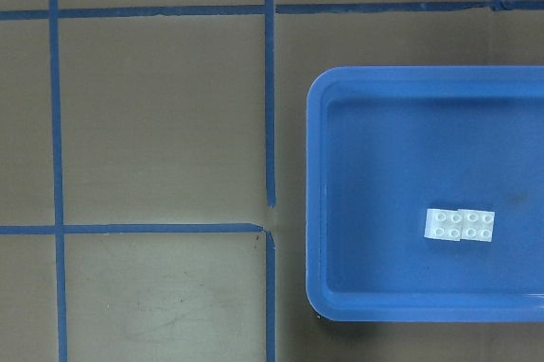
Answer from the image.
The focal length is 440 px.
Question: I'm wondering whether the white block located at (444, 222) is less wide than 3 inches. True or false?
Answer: true

